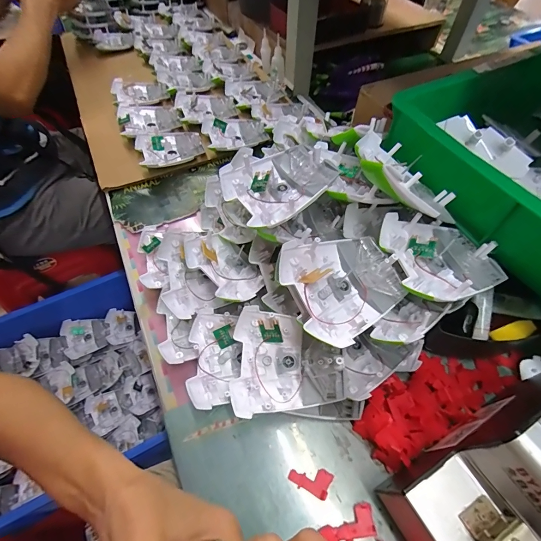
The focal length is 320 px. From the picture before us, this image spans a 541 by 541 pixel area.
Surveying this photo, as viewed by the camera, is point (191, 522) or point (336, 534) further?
point (336, 534)

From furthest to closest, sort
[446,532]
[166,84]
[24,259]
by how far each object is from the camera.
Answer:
[24,259]
[166,84]
[446,532]

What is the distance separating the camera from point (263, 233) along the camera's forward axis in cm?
30.8

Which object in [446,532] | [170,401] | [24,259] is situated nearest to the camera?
[446,532]

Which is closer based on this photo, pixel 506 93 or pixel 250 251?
pixel 250 251

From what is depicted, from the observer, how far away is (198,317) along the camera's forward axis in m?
0.35

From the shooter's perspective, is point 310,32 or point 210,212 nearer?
point 210,212

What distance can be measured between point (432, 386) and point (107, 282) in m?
0.73

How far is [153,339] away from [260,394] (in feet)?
0.50

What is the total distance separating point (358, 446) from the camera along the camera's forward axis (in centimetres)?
31.6

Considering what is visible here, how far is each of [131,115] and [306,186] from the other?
1.474ft

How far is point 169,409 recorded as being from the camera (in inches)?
13.20

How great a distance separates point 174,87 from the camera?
2.075 feet

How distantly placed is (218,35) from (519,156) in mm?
777

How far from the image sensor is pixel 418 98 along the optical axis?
13.89 inches

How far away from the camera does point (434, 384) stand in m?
0.33

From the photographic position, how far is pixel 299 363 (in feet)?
1.03

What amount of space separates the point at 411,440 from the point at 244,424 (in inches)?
6.34

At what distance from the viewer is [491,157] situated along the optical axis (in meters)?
0.34

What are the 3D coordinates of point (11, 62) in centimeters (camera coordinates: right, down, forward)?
(-41.6, -33.5, 51.0)

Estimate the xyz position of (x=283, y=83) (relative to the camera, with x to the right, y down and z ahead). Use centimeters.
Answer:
(2.8, -39.7, 67.5)

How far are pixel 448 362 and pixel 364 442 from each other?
132 millimetres

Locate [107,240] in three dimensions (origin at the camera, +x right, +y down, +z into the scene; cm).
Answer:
(-39.6, -7.3, 77.4)
